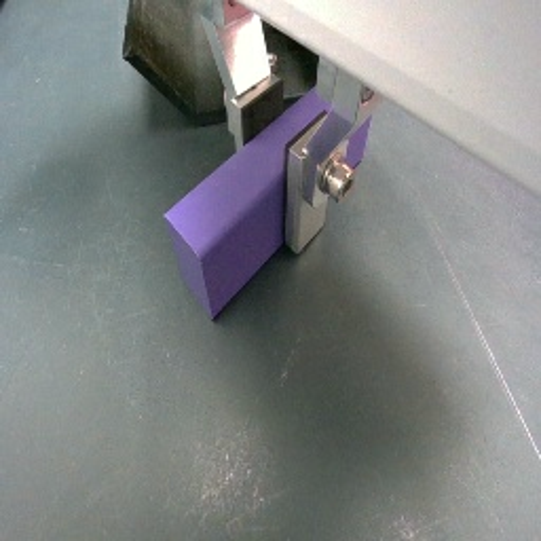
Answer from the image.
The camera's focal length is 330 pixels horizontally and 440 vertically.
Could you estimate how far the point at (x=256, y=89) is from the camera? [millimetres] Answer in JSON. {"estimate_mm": 146}
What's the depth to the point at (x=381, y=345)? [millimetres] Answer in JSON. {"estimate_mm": 123}
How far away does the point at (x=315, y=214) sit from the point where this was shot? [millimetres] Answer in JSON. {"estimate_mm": 142}
